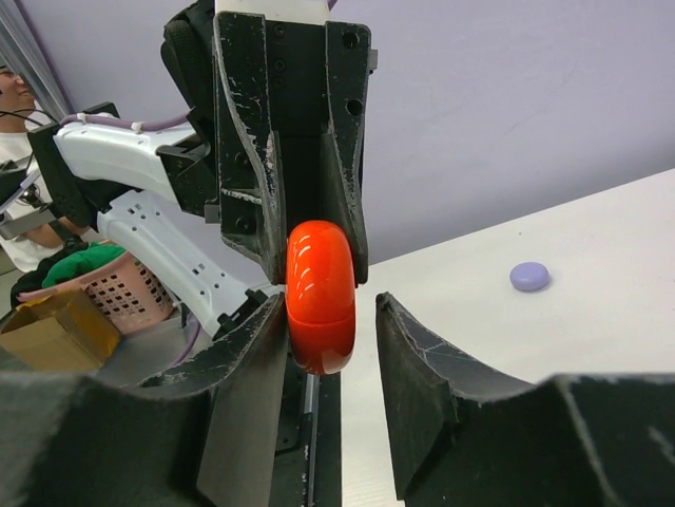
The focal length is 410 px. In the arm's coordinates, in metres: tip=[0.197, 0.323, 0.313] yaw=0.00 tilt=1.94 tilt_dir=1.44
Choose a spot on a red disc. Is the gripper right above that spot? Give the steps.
Red disc: pixel (320, 268)
Spot straight below the gripper: (332, 301)
Gap right in the picture ≈ 0.004 m
Gap up in the picture ≈ -0.017 m, after correcting for the viewing angle (in raw pixels, the point is above the landing spot)
Picture right, in the arm's axes = (cos(yaw), sin(yaw)) = (cos(0.00), sin(0.00)) = (1.000, 0.000)
Picture up, in the arm's axes = (-sin(yaw), cos(yaw)) = (0.000, 1.000)
Move = gap right × picture right + gap up × picture up = 0.004 × (1.000, 0.000) + (-0.017) × (0.000, 1.000) = (0.004, -0.017) m
Target = tip + move = (0.197, 0.323) + (0.004, -0.017) = (0.201, 0.306) m
Length of the move = √(0.004² + (-0.017)²) = 0.017 m
Lined up (within 0.02 m)? 0.017 < 0.02, so yes
